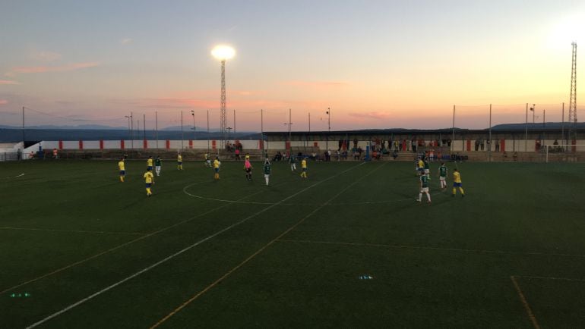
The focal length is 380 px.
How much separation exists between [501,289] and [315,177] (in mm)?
25093

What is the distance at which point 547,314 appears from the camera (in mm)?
7582

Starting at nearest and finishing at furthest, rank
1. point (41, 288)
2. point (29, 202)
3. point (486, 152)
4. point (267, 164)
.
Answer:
point (41, 288)
point (29, 202)
point (267, 164)
point (486, 152)

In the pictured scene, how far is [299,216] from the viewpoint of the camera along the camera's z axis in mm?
17000

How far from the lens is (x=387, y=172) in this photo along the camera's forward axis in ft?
124

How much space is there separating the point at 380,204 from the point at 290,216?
18.1 ft

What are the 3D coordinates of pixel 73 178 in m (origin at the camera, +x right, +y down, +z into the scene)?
(-19.97, 1.28, 34.22)

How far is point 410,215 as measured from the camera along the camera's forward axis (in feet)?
55.6

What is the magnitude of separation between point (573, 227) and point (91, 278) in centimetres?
1684

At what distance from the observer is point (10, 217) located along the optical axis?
1753cm

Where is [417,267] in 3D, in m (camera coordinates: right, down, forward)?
(3.43, 2.85, 10.30)

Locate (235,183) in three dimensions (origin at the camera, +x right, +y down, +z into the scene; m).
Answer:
(-4.42, 1.49, 28.92)

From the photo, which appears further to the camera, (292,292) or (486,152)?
(486,152)

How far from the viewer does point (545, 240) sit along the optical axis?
12867mm

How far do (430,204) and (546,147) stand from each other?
139 feet

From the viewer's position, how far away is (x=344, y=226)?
15141 mm

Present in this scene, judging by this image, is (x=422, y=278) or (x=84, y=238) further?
(x=84, y=238)

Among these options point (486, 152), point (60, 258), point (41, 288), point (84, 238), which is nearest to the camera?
point (41, 288)

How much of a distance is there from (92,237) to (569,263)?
15.5 m

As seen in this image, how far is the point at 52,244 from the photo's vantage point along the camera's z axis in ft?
42.6

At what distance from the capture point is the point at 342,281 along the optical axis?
9398 millimetres

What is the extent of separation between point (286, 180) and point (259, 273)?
20.9 metres

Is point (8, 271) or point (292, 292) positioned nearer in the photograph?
point (292, 292)
